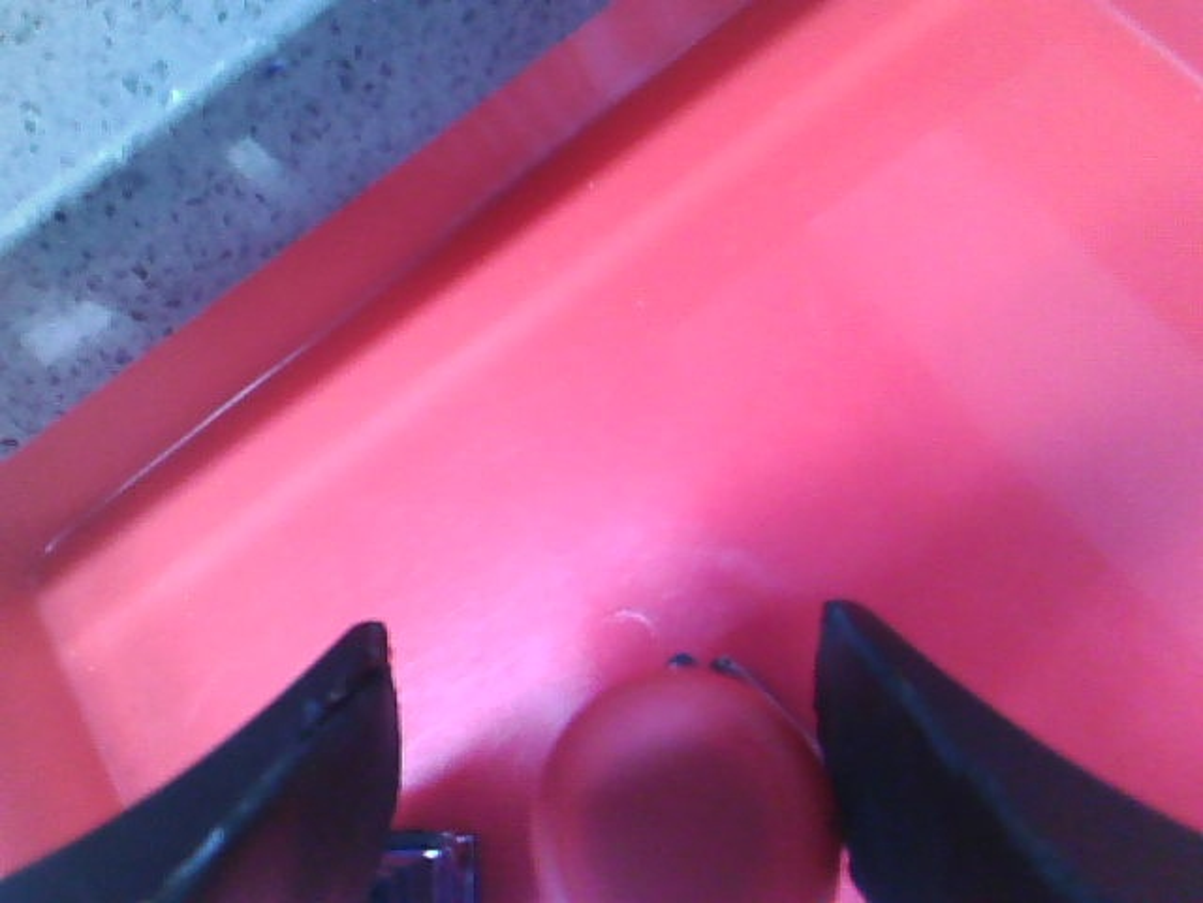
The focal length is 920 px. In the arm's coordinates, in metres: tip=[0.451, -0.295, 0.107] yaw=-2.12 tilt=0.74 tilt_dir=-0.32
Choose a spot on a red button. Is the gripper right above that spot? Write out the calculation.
Red button: at (688, 792)
Spot straight below the gripper: (619, 684)
Gap right in the picture ≈ 0.009 m
Gap up in the picture ≈ -0.013 m
Picture right, in the arm's axes = (cos(yaw), sin(yaw)) = (cos(-2.12), sin(-2.12)) = (-0.522, -0.853)
Picture up, in the arm's axes = (-sin(yaw), cos(yaw)) = (0.853, -0.522)
Move = gap right · picture right + gap up · picture up = 0.009 · (-0.522, -0.853) + (-0.013) · (0.853, -0.522) = (-0.016, -0.001) m
Target = tip + move = (0.451, -0.295) + (-0.016, -0.001) = (0.435, -0.296) m
Distance to move = √((-0.016)² + (-0.001)²) = 0.016 m
Lined up (within 0.02 m)? 0.016 < 0.02, so yes
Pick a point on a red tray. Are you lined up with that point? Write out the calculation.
Red tray: at (788, 375)
Spot straight below the gripper: (619, 684)
Gap right in the picture ≈ 0.025 m
Gap up in the picture ≈ 0.069 m
Picture right, in the arm's axes = (cos(yaw), sin(yaw)) = (cos(-2.12), sin(-2.12)) = (-0.522, -0.853)
Picture up, in the arm's axes = (-sin(yaw), cos(yaw)) = (0.853, -0.522)
Move = gap right · picture right + gap up · picture up = 0.025 · (-0.522, -0.853) + 0.069 · (0.853, -0.522) = (0.046, -0.057) m
Target = tip + move = (0.451, -0.295) + (0.046, -0.057) = (0.497, -0.352) m
Distance to move = √(0.046² + (-0.057)²) = 0.073 m
Lined up (within 0.02 m)? 0.073 ≥ 0.02, so no
